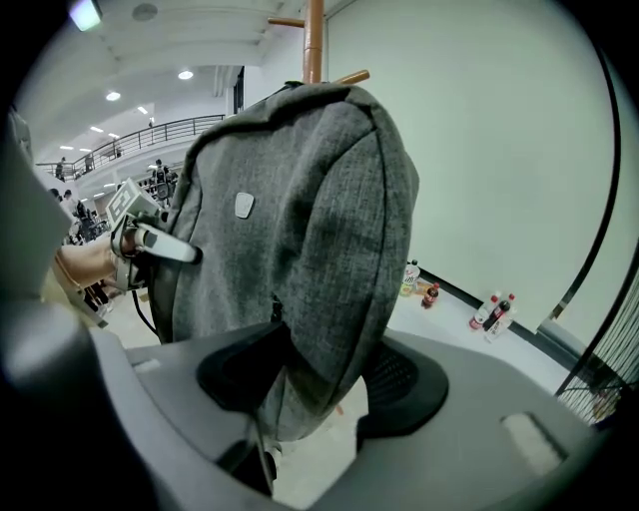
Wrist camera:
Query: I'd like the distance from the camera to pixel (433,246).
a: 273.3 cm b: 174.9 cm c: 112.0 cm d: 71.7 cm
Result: d
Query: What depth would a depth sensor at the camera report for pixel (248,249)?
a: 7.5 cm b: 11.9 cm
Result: b
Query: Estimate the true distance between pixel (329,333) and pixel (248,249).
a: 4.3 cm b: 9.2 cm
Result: b
